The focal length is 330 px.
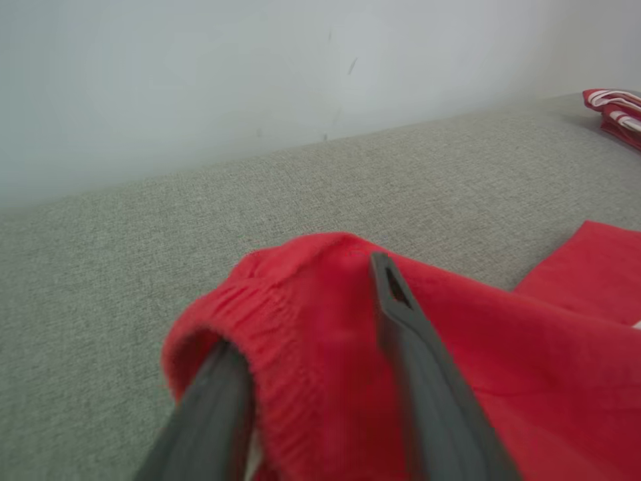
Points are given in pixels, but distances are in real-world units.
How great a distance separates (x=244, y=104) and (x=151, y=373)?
27.7cm

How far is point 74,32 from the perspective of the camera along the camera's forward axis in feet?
0.762

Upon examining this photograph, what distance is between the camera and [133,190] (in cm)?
21.2

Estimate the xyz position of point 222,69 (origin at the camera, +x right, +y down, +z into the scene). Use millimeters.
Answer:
(-91, -159, 297)

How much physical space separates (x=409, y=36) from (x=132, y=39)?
0.912ft

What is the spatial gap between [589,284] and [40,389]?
0.835 feet

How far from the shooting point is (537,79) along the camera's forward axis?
0.492 metres

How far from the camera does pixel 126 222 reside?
0.188 m

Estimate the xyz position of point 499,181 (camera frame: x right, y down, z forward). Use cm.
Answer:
(13.5, -4.5, 24.4)

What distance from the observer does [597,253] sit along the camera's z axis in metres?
0.190

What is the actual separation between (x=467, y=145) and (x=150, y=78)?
28.2cm

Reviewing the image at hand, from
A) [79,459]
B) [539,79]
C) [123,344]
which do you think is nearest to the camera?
[79,459]

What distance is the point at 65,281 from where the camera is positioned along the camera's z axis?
0.154 meters

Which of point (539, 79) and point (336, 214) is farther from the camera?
point (539, 79)

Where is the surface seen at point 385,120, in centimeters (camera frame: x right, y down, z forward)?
(8.5, -15.8, 42.3)

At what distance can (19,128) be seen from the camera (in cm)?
25.8

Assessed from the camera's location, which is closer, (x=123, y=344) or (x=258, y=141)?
(x=123, y=344)

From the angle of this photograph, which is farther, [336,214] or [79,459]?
[336,214]

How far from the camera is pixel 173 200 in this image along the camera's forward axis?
8.04 inches

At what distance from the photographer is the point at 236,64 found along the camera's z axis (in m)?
0.298

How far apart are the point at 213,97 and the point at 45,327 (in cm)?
24.8

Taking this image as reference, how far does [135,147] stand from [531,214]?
34.3 centimetres

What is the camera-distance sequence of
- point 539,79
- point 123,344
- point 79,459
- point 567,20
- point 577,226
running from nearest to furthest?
point 79,459, point 123,344, point 577,226, point 567,20, point 539,79
